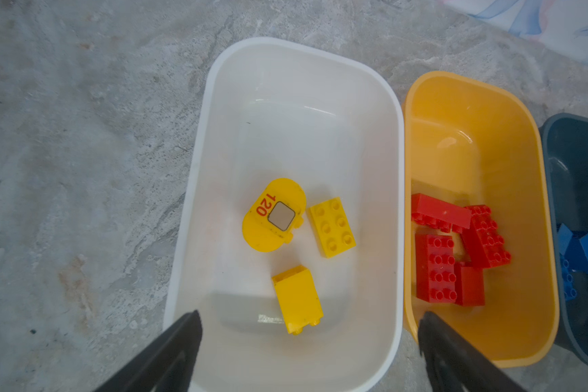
Question: If the gripper must move away from the red legos located at column 437, row 267, should it shift left or right in this view?
Answer: left

Question: Sliding the red legos located at column 437, row 267 straight sideways out of the frame, which way is the longer trip, left or right?
Answer: left

